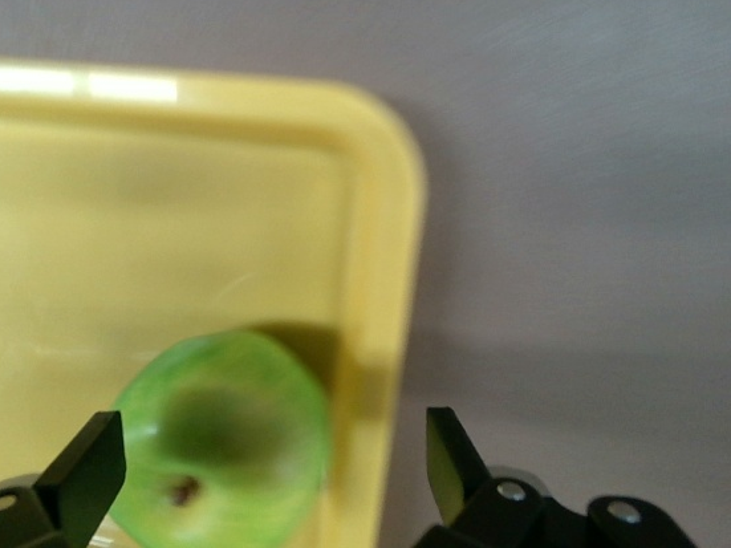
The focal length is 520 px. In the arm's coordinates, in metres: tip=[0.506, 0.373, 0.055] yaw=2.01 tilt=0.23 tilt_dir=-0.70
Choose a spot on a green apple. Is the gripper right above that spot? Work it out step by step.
Green apple: pixel (230, 439)
Spot straight below the gripper: (275, 418)
Gap right in the image ≈ -0.012 m
Gap up in the image ≈ -0.003 m
Image right, in the arm's axes = (cos(yaw), sin(yaw)) = (cos(2.01), sin(2.01)) = (-0.425, 0.905)
Image up, in the arm's axes = (-sin(yaw), cos(yaw)) = (-0.905, -0.425)
Move = gap right × image right + gap up × image up = -0.012 × (-0.425, 0.905) + (-0.003) × (-0.905, -0.425) = (0.008, -0.010) m
Goal = tip + move = (0.506, 0.373) + (0.008, -0.010) = (0.514, 0.363) m
Length of the move = √(0.008² + (-0.010)²) = 0.013 m
Lined up (within 0.02 m)? 0.013 < 0.02, so yes
